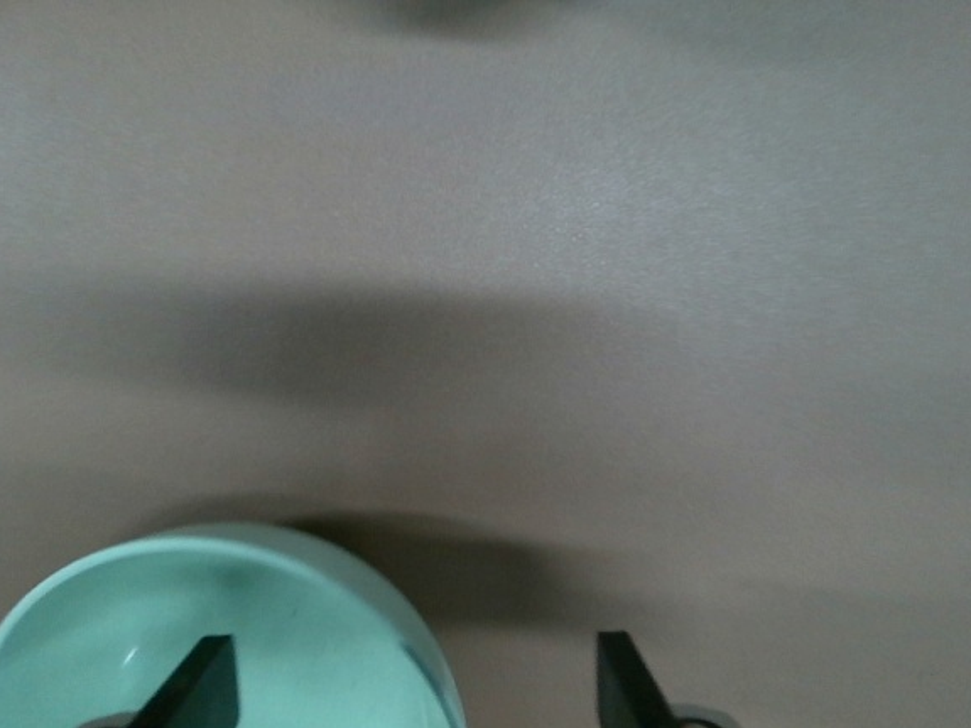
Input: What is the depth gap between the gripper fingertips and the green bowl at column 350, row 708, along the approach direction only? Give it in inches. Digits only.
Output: 1.6
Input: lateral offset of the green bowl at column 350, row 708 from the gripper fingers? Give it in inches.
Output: left: 1.0
